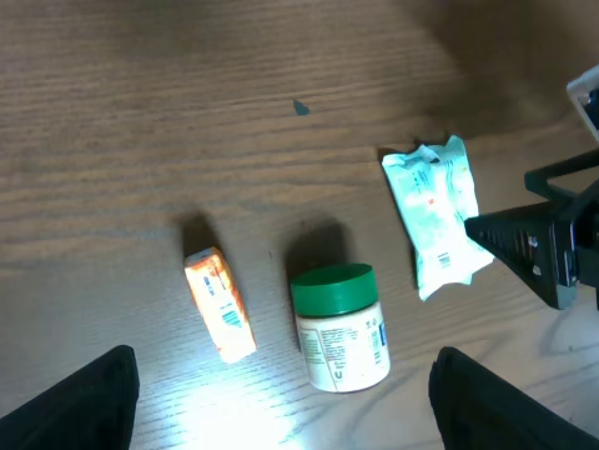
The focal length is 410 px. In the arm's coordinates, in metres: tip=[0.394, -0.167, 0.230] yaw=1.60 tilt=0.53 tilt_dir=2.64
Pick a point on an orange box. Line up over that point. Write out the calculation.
Orange box: at (216, 294)
Where the gripper would land: (201, 273)
Error right in the image ≈ 0.011 m
Error up in the image ≈ -0.014 m
Image right, in the arm's axes = (cos(yaw), sin(yaw)) = (cos(1.60), sin(1.60)) = (-0.029, 1.000)
Image up, in the arm's axes = (-sin(yaw), cos(yaw)) = (-1.000, -0.029)
Move = error right × image right + error up × image up = 0.011 × (-0.029, 1.000) + (-0.014) × (-1.000, -0.029) = (0.014, 0.011) m
Target = tip + move = (0.394, -0.167) + (0.014, 0.011) = (0.408, -0.156) m
Distance to move = √(0.014² + 0.011²) = 0.018 m
Lined up before the move (within 0.02 m)? 0.018 < 0.02, so yes
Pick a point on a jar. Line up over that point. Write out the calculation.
Jar: at (335, 291)
Where the gripper would land: (201, 273)
Error right in the image ≈ 0.094 m
Error up in the image ≈ -0.014 m
Image right, in the arm's axes = (cos(yaw), sin(yaw)) = (cos(1.60), sin(1.60)) = (-0.029, 1.000)
Image up, in the arm's axes = (-sin(yaw), cos(yaw)) = (-1.000, -0.029)
Move = error right × image right + error up × image up = 0.094 × (-0.029, 1.000) + (-0.014) × (-1.000, -0.029) = (0.011, 0.094) m
Target = tip + move = (0.394, -0.167) + (0.011, 0.094) = (0.405, -0.073) m
Distance to move = √(0.011² + 0.094²) = 0.095 m
Lined up before the move (within 0.02 m)? 0.095 ≥ 0.02, so no
